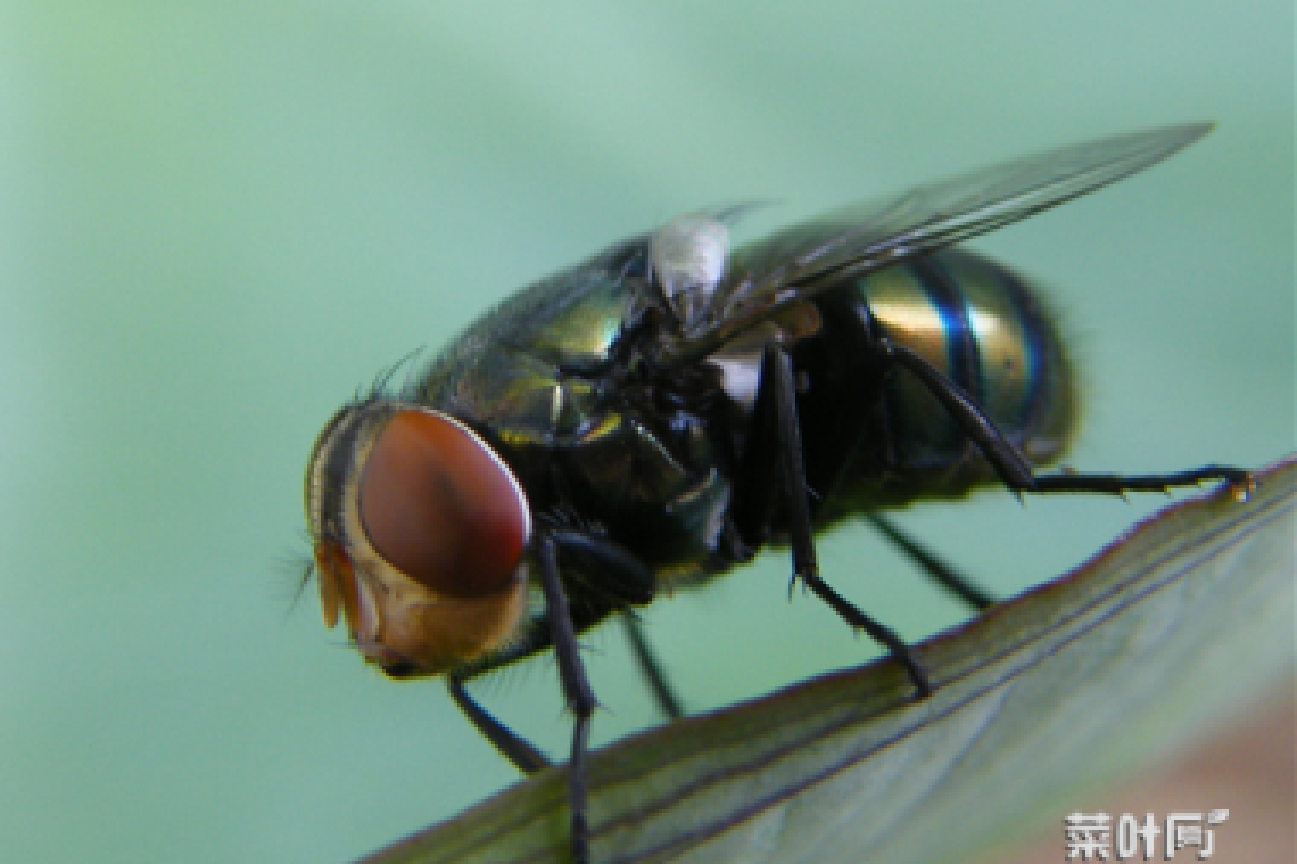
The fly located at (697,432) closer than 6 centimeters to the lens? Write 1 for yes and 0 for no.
1
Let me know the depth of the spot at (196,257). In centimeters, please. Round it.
The camera is 3 centimeters from the spot at (196,257).
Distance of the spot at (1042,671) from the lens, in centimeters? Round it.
About 2 centimeters from the camera.
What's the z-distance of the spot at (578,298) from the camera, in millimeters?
Its depth is about 24 millimeters.
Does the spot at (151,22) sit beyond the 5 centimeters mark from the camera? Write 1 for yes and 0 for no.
0
